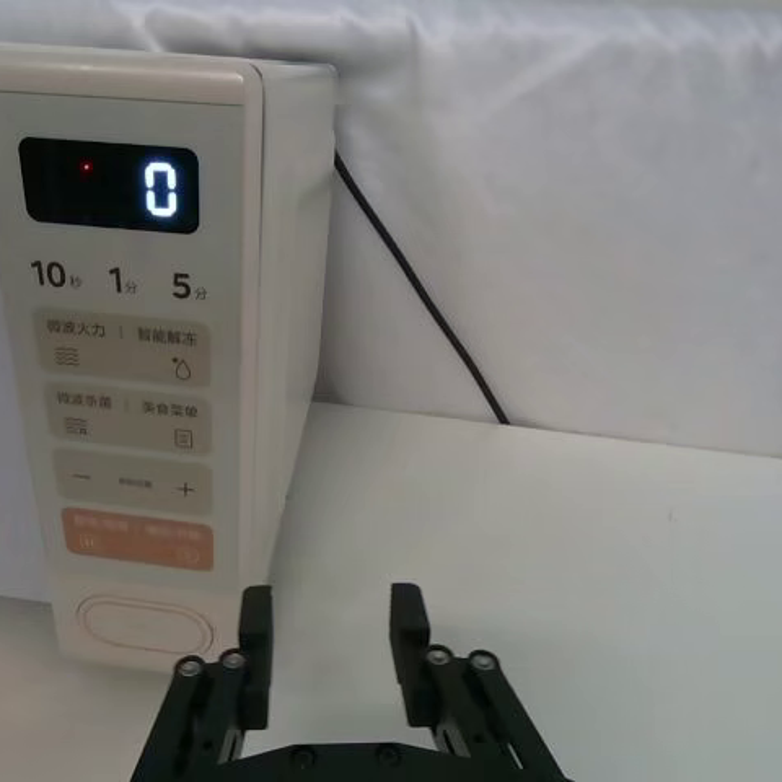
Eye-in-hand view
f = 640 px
Prompt: Tell me how far into the scene the display seen at x=79, y=183 sits, measured from the camera.
A: 18.4 centimeters
B: 55.2 centimeters
C: 26.5 centimeters
D: 38.3 centimeters
Response: A

Prompt: how big is the display seen at x=79, y=183 lengthwise
A: 1.4 centimeters
B: 2.7 centimeters
C: 5.2 centimeters
Response: C

Prompt: What's the straight distance from the button seen at x=111, y=479 over to the display seen at x=79, y=183?
A: 18.3 centimeters
B: 10.3 centimeters
Response: B

Prompt: What is the length of the button seen at x=111, y=479 at its widest or tallest, whichever is longer?
A: 3.3 centimeters
B: 5.8 centimeters
C: 17.7 centimeters
D: 10.1 centimeters
Response: B

